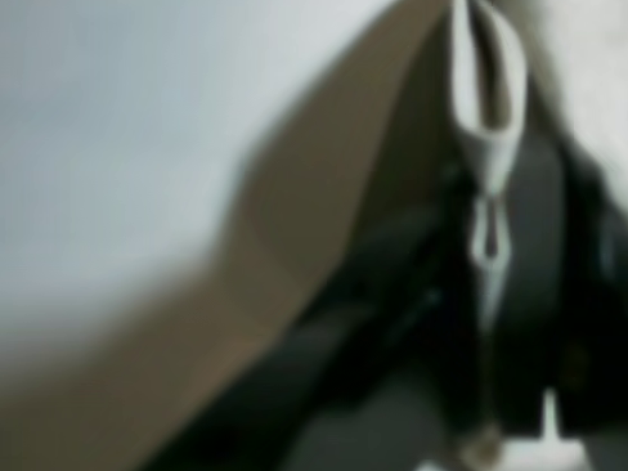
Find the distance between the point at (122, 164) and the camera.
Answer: Roughly 14.3 cm.
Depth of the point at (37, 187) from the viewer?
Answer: Roughly 14.2 cm.
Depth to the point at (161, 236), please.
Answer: Roughly 14.4 cm.
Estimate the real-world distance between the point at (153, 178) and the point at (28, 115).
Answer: Roughly 2.2 cm.
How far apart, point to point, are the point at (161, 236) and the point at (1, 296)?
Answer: Roughly 2.8 cm.
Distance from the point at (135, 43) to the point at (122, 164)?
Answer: Roughly 2.2 cm.
